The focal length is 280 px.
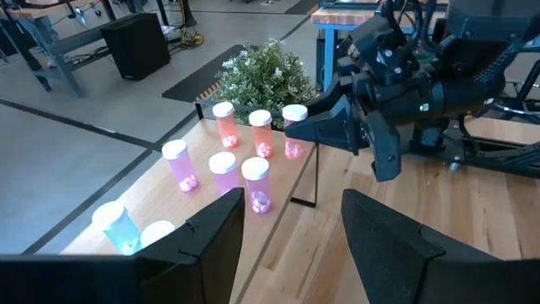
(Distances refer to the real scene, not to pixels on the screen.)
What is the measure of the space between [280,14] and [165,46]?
2.123 m

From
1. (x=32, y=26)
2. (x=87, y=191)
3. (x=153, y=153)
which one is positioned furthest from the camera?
(x=32, y=26)

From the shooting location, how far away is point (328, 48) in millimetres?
1641

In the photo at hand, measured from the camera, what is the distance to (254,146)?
39.4 cm

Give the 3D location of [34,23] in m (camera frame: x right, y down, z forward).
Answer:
(-2.179, -1.188, 2.574)

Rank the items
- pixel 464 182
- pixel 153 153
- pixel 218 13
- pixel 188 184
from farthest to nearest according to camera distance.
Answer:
1. pixel 218 13
2. pixel 153 153
3. pixel 464 182
4. pixel 188 184

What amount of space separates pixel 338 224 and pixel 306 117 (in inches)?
8.56

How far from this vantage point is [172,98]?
265.0 centimetres

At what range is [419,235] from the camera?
0.221 ft

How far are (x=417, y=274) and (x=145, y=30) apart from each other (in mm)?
3531

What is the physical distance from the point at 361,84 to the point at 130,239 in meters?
0.276

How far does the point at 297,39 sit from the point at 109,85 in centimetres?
226.7

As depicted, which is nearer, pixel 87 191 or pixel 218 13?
pixel 87 191

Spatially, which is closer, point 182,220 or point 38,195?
point 182,220

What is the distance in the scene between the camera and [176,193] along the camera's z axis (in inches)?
13.33

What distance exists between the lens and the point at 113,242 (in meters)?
0.260

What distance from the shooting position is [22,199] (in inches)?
68.67

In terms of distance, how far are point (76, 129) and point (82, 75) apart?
1.307 m

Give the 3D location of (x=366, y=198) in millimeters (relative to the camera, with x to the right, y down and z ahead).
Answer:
(33, 16, 95)

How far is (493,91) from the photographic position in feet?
0.823

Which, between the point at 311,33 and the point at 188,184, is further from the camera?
the point at 311,33

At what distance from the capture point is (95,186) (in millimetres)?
1787

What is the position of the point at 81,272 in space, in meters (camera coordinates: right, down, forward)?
(-0.023, 0.015, 0.034)
